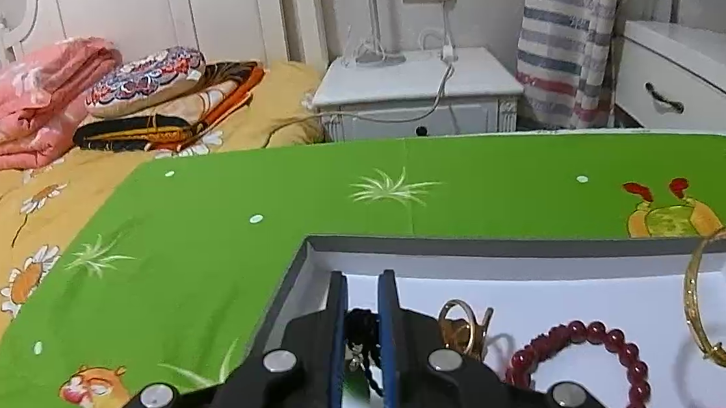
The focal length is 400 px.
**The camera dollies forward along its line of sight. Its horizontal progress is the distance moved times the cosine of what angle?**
36 degrees

